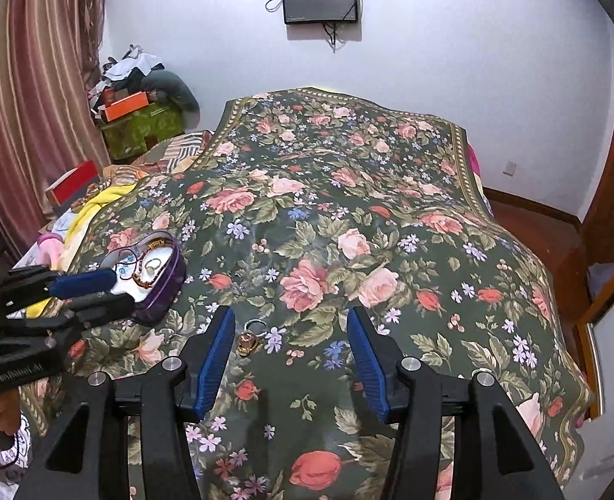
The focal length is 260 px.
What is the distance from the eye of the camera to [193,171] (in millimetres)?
415

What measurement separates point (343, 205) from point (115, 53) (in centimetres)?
220.4

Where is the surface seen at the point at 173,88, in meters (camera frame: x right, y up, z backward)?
(-0.828, 1.030, -1.291)

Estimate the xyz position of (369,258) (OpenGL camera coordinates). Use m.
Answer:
(0.061, -0.008, -0.252)

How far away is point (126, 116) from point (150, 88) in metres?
0.230

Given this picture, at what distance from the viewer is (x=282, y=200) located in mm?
314

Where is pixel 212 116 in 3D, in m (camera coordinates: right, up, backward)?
(-0.641, 0.923, -1.579)

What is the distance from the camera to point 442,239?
235mm

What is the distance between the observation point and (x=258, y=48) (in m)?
1.203

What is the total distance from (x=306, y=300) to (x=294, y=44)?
1511 mm

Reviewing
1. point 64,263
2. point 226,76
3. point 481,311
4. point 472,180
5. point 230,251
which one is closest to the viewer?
point 481,311

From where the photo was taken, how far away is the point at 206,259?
0.276 m

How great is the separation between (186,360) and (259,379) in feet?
0.385

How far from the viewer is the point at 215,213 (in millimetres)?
302

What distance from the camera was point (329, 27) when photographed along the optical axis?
103.8cm

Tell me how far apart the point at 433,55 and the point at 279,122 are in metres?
1.065

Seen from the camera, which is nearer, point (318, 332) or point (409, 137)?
point (318, 332)

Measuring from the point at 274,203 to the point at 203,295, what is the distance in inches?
5.30

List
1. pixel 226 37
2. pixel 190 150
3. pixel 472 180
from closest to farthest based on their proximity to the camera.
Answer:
1. pixel 472 180
2. pixel 190 150
3. pixel 226 37

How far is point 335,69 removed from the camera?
1.224m

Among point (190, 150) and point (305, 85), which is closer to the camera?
point (190, 150)

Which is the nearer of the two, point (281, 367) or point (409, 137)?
point (281, 367)

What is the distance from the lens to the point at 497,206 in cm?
138.9
